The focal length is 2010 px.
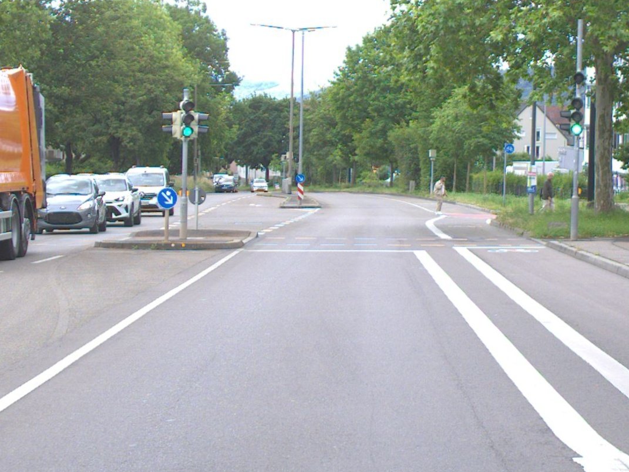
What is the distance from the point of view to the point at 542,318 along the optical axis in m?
20.4

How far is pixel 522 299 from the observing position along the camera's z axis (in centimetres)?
2369

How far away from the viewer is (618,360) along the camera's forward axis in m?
16.0

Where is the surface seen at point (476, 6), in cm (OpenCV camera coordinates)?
(385, -543, 4772)

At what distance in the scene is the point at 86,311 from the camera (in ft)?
68.3

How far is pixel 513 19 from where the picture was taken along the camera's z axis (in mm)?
48151

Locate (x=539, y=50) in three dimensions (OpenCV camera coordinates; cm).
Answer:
(533, -434, 4757)

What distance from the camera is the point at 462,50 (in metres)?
48.4

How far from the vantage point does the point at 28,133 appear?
1374 inches

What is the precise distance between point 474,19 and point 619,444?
122 ft

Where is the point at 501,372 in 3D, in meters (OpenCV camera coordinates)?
(1.40, 1.01, 15.08)

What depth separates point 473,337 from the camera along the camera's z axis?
18232 mm

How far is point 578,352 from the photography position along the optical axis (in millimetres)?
16748
